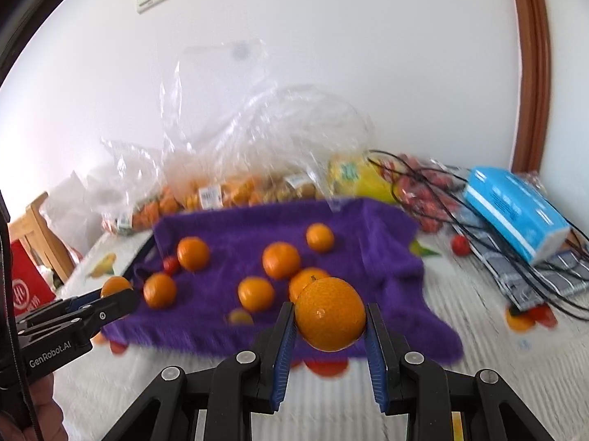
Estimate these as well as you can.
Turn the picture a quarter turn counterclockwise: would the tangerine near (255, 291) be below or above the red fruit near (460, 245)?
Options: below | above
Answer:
below
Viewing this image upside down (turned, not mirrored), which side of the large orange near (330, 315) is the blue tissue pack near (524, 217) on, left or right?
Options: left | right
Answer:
left
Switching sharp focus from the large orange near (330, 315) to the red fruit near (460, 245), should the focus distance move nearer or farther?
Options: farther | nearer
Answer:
farther
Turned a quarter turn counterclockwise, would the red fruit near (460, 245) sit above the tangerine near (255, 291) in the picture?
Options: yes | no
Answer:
yes
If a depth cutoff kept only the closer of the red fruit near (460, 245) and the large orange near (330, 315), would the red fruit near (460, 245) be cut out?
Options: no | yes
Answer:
yes
